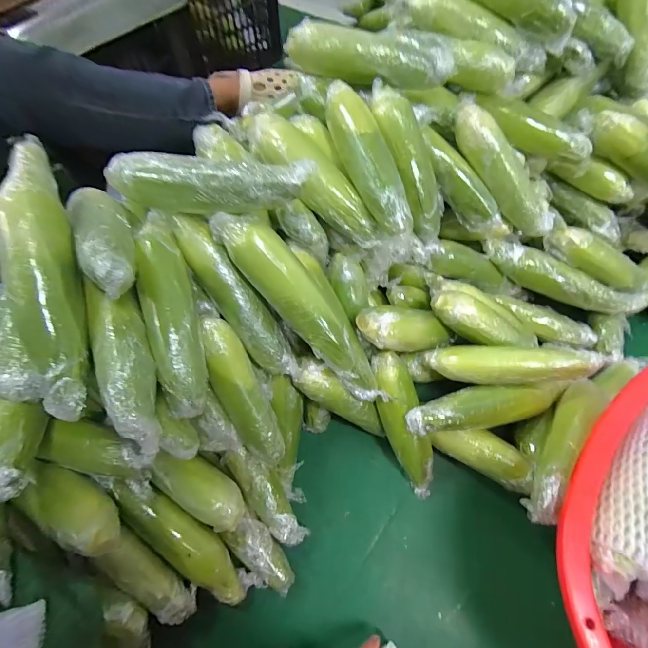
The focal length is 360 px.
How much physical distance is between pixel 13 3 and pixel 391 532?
1.19 metres

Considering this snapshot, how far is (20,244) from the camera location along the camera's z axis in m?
0.33

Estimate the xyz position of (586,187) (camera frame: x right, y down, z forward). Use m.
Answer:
(0.439, -0.228, 0.600)

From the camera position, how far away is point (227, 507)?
1.398 ft

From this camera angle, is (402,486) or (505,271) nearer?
(402,486)

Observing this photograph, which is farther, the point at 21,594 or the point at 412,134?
the point at 412,134

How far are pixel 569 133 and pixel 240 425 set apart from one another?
0.63 metres

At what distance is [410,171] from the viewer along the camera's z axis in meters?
0.47

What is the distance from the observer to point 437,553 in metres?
0.48

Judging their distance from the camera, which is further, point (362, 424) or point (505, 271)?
point (505, 271)

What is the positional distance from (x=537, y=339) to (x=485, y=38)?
45.8cm

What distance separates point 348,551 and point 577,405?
36.8cm

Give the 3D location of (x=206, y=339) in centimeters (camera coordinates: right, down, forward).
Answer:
(-13.1, 1.8, 40.1)

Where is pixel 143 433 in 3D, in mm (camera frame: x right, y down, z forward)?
(-161, 98, 321)

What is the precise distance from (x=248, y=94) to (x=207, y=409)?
77.6 cm

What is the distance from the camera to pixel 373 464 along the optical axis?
0.54 m

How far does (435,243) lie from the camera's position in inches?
21.51

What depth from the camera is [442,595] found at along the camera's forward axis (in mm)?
462

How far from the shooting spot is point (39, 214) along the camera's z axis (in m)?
0.33

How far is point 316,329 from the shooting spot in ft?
1.34

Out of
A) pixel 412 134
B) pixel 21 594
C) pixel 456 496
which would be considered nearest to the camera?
pixel 21 594

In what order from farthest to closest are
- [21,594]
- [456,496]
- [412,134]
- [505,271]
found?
1. [505,271]
2. [456,496]
3. [412,134]
4. [21,594]

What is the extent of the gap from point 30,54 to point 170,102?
0.709 feet
